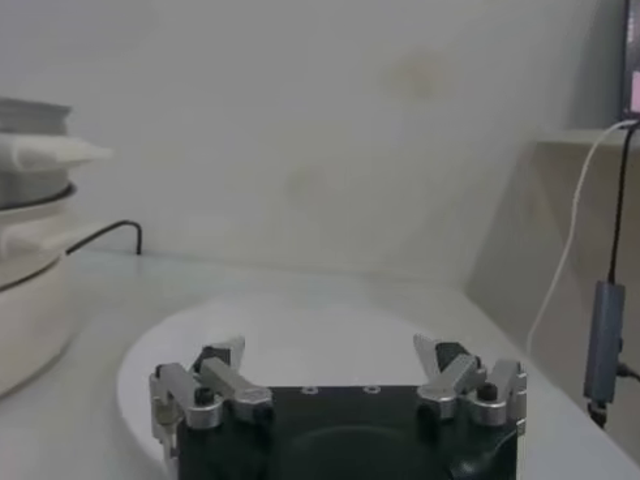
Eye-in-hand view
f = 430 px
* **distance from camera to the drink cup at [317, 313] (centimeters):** not in frame
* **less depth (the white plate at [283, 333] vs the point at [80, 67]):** white plate at [283, 333]
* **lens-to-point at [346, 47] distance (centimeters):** 64.4
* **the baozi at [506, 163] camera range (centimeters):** not in this picture
